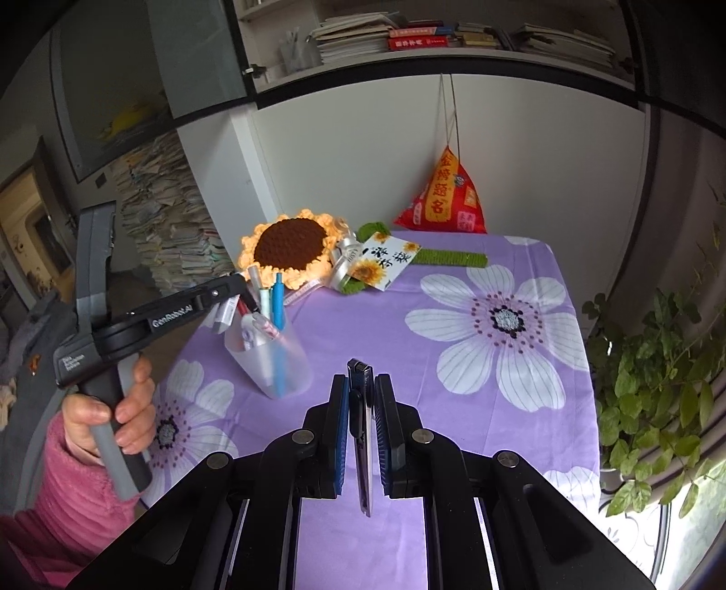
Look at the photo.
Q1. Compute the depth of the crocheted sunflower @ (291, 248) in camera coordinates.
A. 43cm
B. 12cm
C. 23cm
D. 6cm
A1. A

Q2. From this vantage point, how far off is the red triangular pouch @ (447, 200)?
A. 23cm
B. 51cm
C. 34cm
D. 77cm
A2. B

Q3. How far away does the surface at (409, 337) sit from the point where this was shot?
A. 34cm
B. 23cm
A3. A

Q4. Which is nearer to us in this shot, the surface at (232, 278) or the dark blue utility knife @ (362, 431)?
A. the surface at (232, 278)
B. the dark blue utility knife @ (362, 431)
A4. B

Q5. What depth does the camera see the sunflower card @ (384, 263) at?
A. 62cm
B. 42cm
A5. B

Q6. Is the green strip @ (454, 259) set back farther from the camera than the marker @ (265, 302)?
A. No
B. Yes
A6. B

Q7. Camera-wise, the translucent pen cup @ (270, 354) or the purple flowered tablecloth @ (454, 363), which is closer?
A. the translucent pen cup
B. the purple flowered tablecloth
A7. A

